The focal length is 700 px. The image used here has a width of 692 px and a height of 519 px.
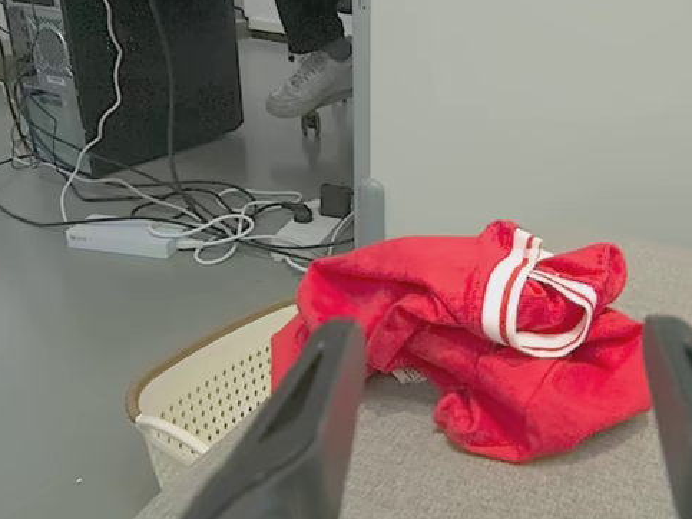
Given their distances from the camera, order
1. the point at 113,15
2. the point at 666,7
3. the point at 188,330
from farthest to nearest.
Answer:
the point at 113,15
the point at 188,330
the point at 666,7

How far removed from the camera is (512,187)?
36.10 inches

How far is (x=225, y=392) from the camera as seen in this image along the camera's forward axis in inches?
31.49

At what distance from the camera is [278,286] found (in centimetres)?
131.8

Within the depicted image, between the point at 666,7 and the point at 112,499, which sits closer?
the point at 666,7

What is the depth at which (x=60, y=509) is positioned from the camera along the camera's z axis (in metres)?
0.889

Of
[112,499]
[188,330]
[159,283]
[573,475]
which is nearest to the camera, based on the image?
[573,475]

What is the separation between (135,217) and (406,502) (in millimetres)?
1270

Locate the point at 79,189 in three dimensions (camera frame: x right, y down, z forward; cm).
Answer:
(-57.6, -15.0, 174.4)

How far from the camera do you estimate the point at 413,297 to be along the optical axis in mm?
335

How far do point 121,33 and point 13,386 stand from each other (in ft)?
3.001

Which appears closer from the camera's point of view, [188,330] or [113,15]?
[188,330]

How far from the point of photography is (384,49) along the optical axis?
3.131 ft

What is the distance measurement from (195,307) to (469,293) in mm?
996

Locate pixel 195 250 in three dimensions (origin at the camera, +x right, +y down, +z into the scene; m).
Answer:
(-0.277, -0.015, 1.447)

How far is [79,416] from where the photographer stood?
3.396 ft

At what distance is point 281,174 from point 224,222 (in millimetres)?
384

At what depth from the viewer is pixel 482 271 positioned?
1.111ft

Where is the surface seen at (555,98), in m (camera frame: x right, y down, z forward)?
(0.252, -0.198, 0.838)

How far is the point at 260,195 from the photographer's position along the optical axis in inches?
67.10

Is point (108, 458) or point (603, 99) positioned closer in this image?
point (603, 99)

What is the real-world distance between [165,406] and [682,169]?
2.039 ft

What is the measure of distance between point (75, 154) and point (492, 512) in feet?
5.379
